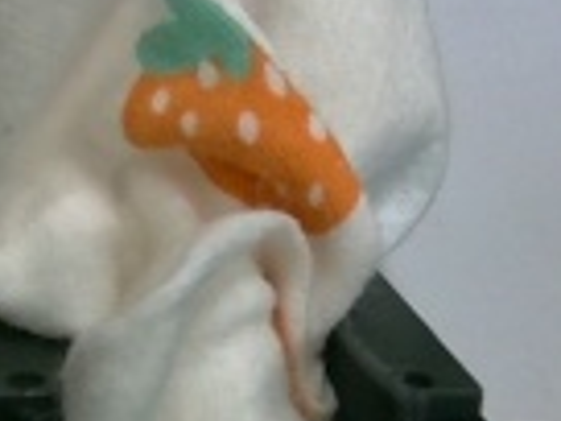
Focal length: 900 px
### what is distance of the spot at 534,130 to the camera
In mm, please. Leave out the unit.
457

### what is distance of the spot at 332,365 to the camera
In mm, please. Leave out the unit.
90

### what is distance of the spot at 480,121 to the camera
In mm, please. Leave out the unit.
442

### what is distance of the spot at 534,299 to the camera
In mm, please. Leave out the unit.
390

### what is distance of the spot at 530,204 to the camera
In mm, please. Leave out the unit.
423

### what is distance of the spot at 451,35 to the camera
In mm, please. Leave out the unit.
471

